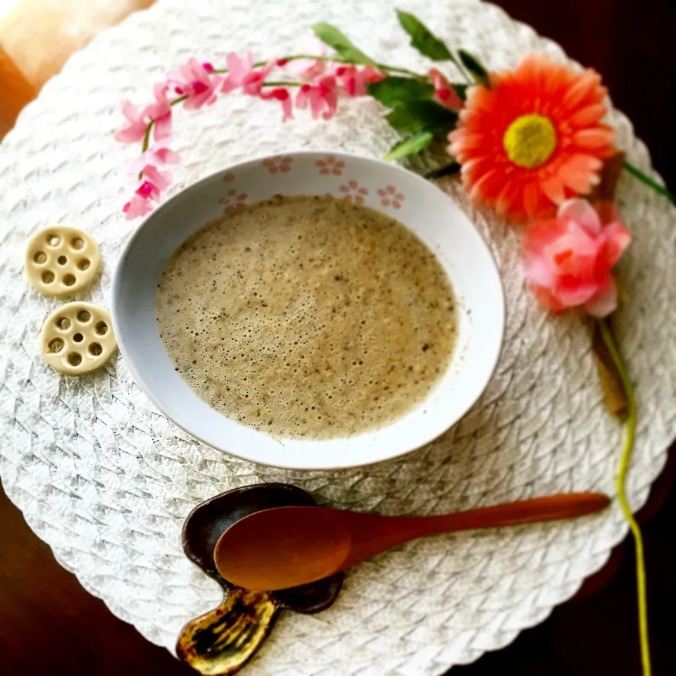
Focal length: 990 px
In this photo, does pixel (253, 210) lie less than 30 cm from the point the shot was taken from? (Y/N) N.
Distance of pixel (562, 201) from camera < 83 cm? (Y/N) Y.
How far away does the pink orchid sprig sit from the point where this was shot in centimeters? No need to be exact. 50 cm.
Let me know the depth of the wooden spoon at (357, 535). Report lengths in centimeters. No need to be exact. 49 cm.
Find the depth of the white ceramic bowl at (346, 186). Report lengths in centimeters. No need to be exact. 51 cm.
